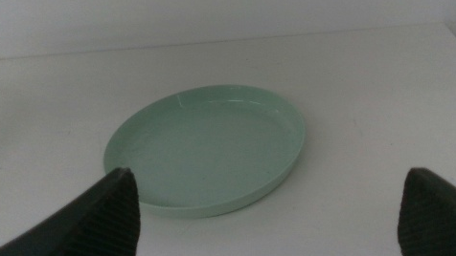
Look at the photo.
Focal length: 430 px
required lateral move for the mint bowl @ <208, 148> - Left.
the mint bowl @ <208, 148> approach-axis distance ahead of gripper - 262 mm.
